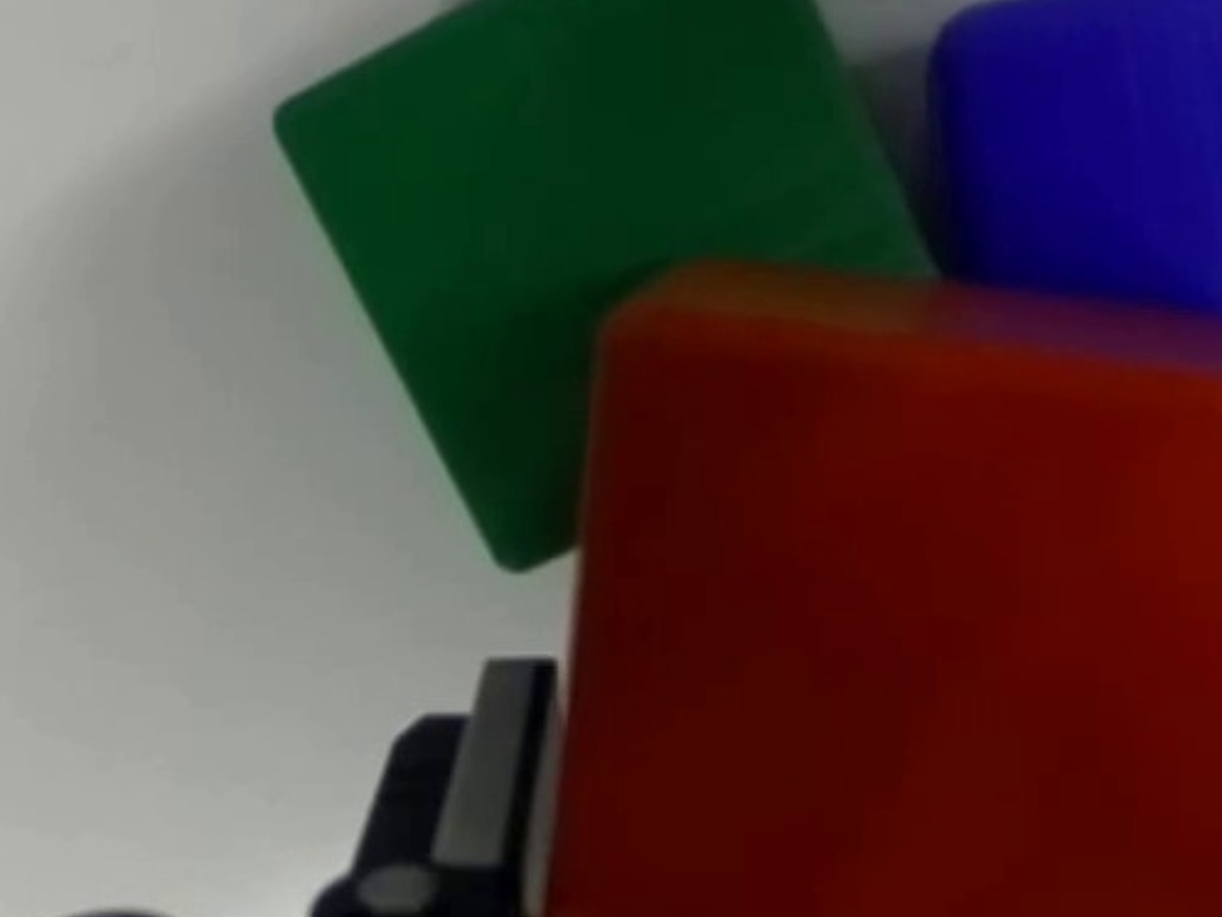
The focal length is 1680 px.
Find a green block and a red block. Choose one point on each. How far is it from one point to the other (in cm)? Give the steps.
Green block: pixel (601, 133), depth ≈ 15.1 cm
Red block: pixel (984, 515), depth ≈ 10.5 cm
Gap across the image ≈ 4.3 cm
Depth gap = 15.1 - 10.5 = 4.6 cm
Total distance = sqrt(gap across the image^2 + depth gap^2) = sqrt(4.3^2 + 4.6^2) = 6.3 cm
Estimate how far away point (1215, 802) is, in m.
0.107
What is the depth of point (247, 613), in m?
0.220
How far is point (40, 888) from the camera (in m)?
0.233
